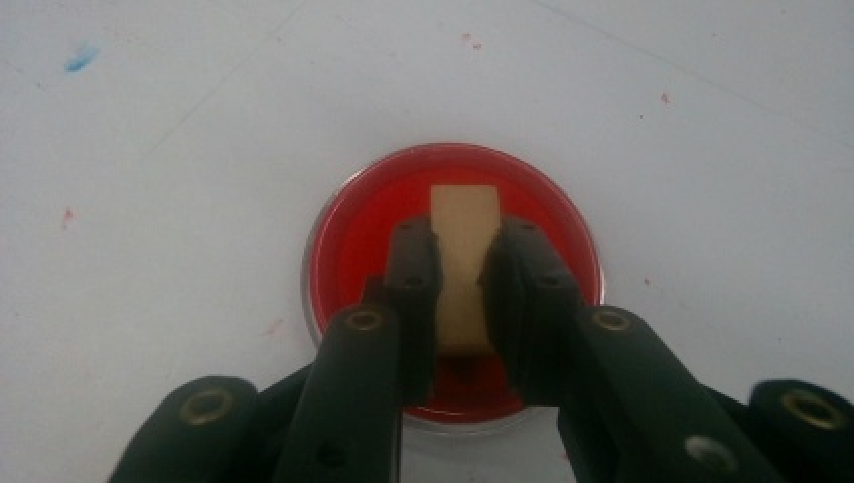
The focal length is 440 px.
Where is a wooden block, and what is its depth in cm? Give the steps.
Pixel: (464, 206)
Edges: (465, 186), (465, 355)
Apparent size = 355 − 186 = 169 px
Actual size ≈ 3.6 cm
Distance = focal length × actual size ÷ apparent size = 440 × 3.6 ÷ 169 = 9.4 cm
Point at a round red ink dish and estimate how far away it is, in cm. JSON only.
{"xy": [472, 407], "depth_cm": 10.1}
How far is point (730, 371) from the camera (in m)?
0.123
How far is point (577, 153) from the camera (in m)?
0.147
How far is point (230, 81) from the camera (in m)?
0.151
